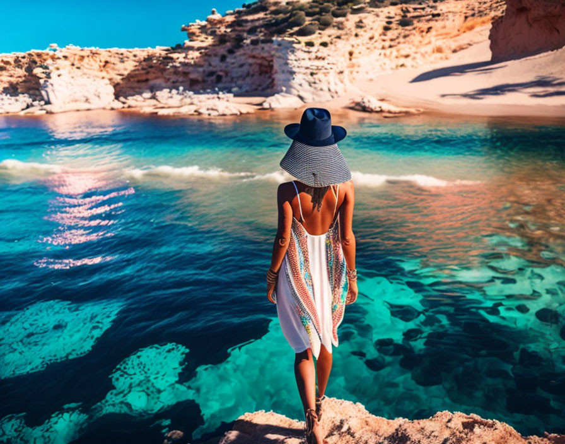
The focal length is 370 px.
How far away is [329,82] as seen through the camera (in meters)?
27.6

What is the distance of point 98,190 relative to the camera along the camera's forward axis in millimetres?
10859

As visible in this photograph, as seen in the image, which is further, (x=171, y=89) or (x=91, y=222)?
(x=171, y=89)

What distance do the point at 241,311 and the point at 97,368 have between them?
1.73 metres

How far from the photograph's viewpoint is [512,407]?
3.06 m

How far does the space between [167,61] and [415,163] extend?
108 feet

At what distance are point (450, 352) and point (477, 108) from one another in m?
20.5

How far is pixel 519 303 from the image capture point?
452 centimetres

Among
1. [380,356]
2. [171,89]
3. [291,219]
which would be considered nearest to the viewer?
[291,219]

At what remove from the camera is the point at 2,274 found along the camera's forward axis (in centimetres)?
609

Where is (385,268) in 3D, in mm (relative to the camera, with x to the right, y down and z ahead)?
(1565, 704, 5594)

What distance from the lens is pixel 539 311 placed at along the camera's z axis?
4.32 m

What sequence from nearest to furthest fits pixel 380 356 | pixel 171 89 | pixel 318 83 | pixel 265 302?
pixel 380 356 → pixel 265 302 → pixel 318 83 → pixel 171 89

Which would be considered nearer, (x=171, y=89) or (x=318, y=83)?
(x=318, y=83)

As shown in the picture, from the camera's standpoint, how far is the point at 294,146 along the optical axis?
2262 millimetres

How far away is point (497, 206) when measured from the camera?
7594 millimetres

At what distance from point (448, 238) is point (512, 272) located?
1.24 metres

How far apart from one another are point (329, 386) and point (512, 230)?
481 cm

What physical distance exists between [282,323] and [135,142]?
1879 cm

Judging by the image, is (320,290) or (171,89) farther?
(171,89)

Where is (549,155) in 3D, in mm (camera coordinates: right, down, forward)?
(8097, -2017, 11172)

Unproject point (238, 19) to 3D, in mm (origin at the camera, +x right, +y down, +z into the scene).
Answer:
(-5141, -23780, 43219)

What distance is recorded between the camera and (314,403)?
241cm
